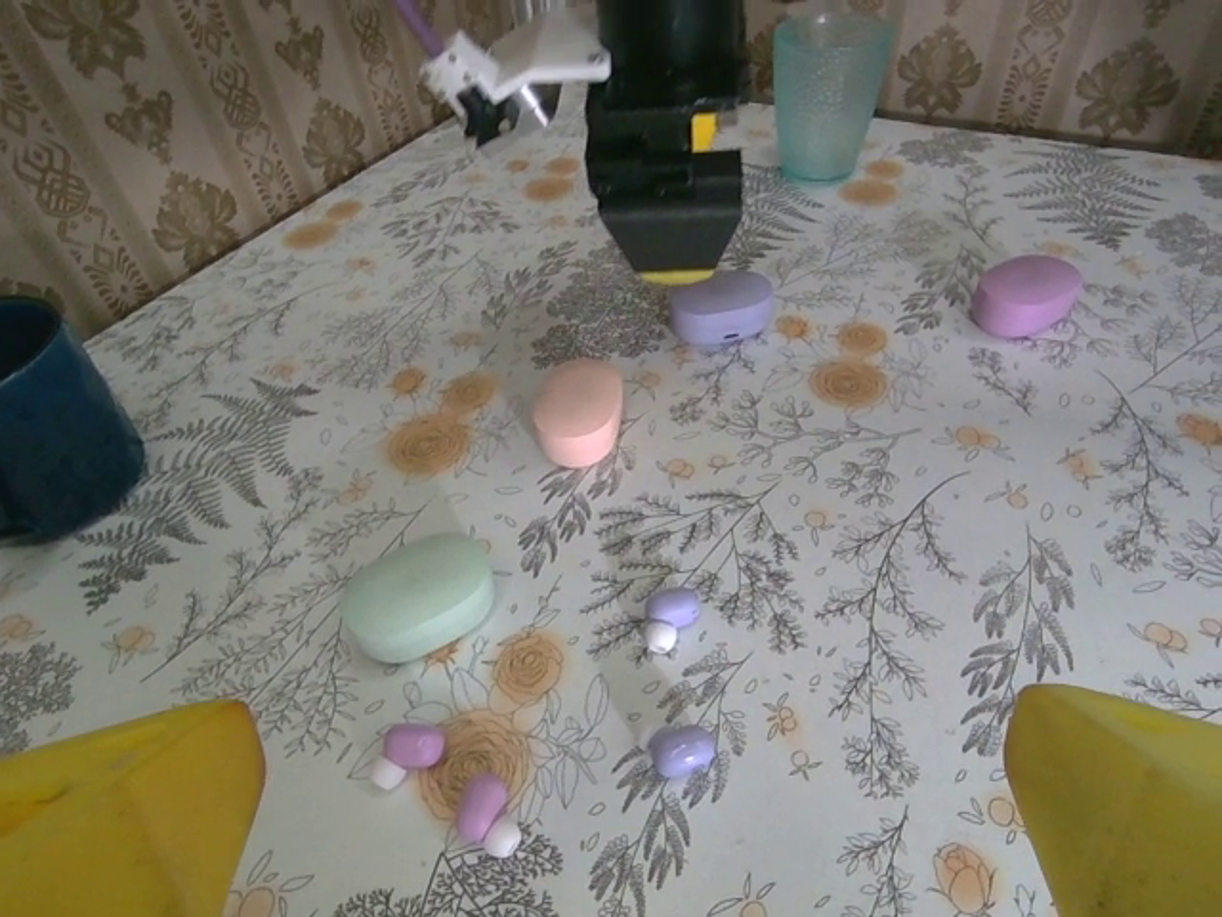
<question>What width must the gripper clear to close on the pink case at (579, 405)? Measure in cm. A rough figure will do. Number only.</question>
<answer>4</answer>
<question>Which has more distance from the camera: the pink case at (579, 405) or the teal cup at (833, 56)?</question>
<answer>teal cup</answer>
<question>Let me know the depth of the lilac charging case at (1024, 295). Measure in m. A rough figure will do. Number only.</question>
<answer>0.39</answer>
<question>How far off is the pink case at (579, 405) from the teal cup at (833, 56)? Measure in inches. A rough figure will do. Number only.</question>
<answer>12</answer>
